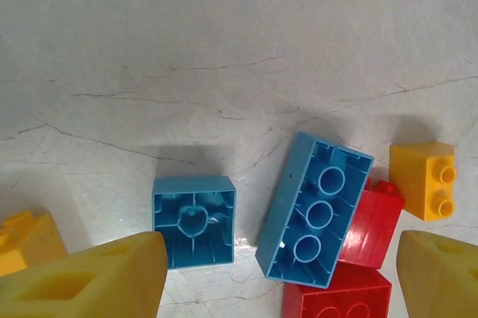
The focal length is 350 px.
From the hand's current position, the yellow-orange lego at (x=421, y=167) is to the right.
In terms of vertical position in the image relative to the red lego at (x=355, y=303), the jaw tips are further up.
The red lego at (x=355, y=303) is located 97 millimeters from the end effector's fingertips.
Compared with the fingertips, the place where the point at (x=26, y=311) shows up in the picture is lower.
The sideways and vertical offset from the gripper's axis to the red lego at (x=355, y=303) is 36 millimeters to the right and 80 millimeters down.
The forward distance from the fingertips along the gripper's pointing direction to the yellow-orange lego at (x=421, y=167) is 68 millimeters.
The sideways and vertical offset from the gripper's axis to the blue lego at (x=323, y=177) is 20 millimeters to the right and 22 millimeters down.
